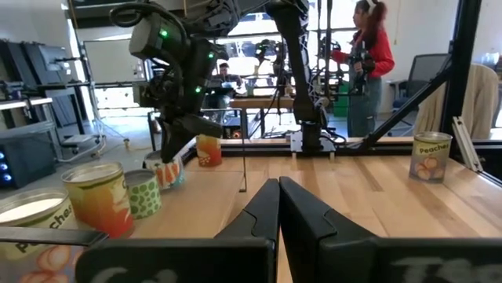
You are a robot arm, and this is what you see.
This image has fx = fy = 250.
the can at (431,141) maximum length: 105 mm
